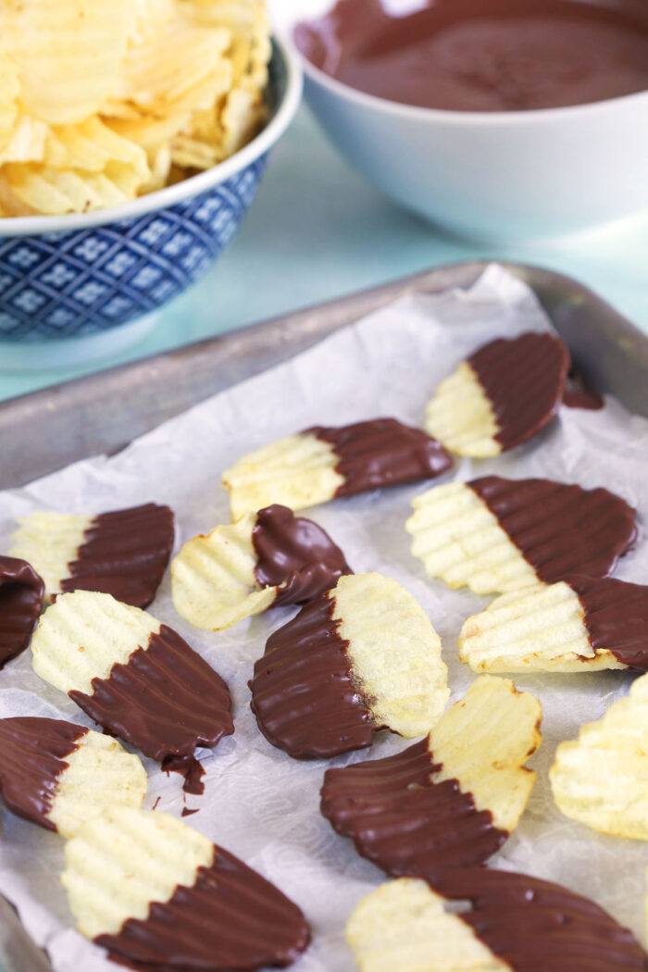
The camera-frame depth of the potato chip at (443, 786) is 395 mm.
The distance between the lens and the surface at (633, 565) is 461 mm.
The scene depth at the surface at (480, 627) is 434 mm.
